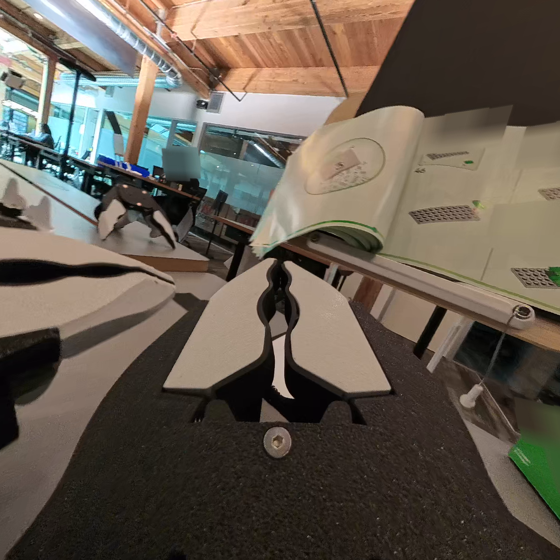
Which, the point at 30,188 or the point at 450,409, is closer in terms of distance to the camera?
the point at 450,409

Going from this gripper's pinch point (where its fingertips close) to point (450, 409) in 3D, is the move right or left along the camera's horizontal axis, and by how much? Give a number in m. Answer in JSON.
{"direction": "right", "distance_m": 0.043}

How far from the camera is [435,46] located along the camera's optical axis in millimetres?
292

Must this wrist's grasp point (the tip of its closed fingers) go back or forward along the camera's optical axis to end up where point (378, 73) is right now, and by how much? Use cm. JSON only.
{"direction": "forward", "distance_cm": 17.2}

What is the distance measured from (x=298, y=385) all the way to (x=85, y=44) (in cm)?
584.5

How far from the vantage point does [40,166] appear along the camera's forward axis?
169.42 inches

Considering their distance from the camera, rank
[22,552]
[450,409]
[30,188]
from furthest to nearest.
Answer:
1. [30,188]
2. [450,409]
3. [22,552]

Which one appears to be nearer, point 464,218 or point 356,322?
point 356,322

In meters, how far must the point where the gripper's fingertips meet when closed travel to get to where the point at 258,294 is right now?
0.049

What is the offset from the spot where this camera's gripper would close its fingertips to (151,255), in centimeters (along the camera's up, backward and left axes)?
(3.8, -30.7, 24.6)

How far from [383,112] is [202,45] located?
5916 mm

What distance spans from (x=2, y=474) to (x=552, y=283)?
38.4cm

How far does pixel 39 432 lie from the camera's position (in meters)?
0.141

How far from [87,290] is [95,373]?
0.498 ft

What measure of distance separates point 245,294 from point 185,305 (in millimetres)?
303

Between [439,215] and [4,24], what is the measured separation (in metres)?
7.721

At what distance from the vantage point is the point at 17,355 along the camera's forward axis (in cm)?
6.4

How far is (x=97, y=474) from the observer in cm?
4.8

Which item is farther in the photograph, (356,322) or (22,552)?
(356,322)

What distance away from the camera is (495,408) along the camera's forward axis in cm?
211.3

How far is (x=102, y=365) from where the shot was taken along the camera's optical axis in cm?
20.4

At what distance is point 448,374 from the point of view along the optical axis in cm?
255.3

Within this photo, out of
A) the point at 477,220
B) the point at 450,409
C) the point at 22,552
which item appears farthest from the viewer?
the point at 477,220

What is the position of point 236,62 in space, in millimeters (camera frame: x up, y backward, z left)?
(4112, -4449, 831)

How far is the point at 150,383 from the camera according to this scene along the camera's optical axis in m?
0.064

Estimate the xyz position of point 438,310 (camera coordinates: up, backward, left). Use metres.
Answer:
(-0.154, -1.190, -0.803)

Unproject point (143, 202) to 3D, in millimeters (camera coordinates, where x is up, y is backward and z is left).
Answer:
(168, -512, 299)
